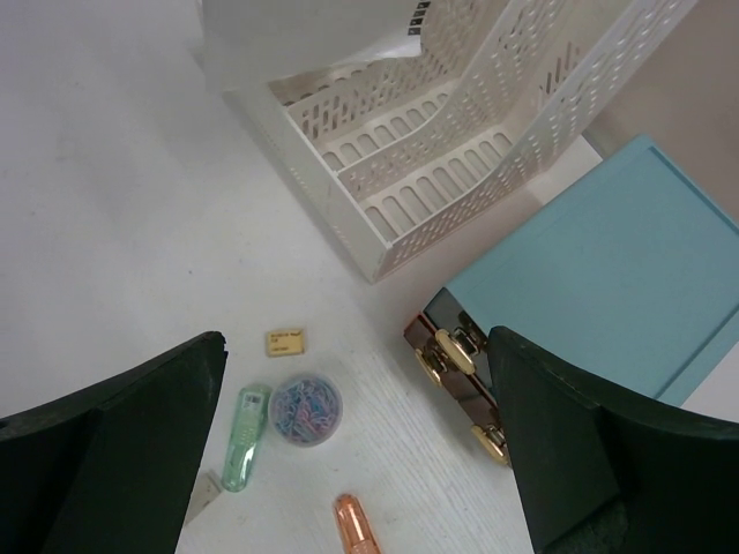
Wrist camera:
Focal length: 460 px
Q1. Using depth, how far is the teal box near [624, 277] from the spot at pixel [686, 244]?
A1. 2.6 in.

Q2. Using depth, how far is the spot at pixel [497, 117] from the spot at pixel [149, 135]?
A2. 15.1 in.

Q3. Using depth, how far is the spot at pixel [301, 181] from the spot at pixel [58, 495]?
A3. 16.5 in.

Q4. Using depth, how far is the spot at pixel [221, 263] from the spot at pixel [682, 248]?
A4. 15.7 in.

Q5. what is distance of the teal box near [624, 277] to the camera
A5. 13.0 in.

Q6. Report the depth value at the spot at pixel [221, 263].
A6. 17.6 in.

